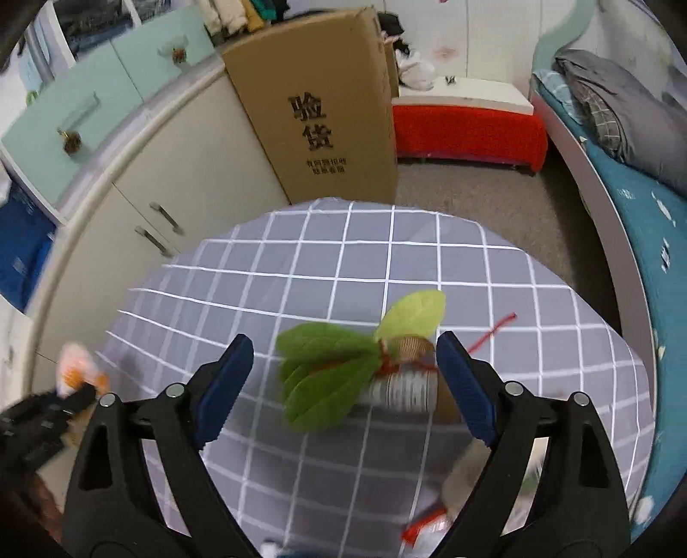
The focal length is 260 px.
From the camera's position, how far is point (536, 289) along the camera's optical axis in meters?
0.162

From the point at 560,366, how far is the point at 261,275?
24.8 centimetres

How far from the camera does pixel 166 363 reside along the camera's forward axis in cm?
19.1

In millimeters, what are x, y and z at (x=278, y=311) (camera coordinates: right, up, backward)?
(-52, -37, -199)

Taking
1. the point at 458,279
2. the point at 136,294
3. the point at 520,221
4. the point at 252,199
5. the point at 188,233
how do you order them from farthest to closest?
the point at 520,221 → the point at 252,199 → the point at 188,233 → the point at 136,294 → the point at 458,279

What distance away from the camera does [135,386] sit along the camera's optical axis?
7.21 inches

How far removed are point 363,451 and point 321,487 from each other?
3.9cm

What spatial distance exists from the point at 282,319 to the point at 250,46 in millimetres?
756

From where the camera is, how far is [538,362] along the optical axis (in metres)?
0.136

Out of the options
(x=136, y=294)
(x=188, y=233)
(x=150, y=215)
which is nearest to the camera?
(x=136, y=294)

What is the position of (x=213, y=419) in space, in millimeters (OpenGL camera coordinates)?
(-42, -49, -66)

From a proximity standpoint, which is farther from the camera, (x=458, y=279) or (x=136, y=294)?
(x=136, y=294)

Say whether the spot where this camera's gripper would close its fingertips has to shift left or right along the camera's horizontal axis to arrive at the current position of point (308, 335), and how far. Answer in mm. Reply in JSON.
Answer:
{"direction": "left", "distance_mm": 25}

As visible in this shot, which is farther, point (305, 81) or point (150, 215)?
point (305, 81)

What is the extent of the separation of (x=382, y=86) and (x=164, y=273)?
0.781 metres

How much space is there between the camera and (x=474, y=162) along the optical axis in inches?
47.49

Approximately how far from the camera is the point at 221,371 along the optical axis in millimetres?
81

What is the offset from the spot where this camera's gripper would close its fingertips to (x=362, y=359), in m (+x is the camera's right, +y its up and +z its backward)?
(0.008, -0.017, -0.013)

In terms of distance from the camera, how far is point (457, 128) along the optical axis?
997 millimetres

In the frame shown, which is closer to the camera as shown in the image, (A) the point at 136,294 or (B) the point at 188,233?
(A) the point at 136,294

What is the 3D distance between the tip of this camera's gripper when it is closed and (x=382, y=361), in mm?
29

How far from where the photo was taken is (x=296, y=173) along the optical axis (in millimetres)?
966

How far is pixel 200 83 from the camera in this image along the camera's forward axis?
554 millimetres

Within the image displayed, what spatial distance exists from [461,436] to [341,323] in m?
0.114

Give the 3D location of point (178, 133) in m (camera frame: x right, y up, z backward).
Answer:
(-0.429, 0.337, -0.521)

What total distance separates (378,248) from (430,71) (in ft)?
3.847

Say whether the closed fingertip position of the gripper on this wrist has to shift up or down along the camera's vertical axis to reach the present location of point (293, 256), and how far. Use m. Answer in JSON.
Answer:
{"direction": "up", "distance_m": 0.044}
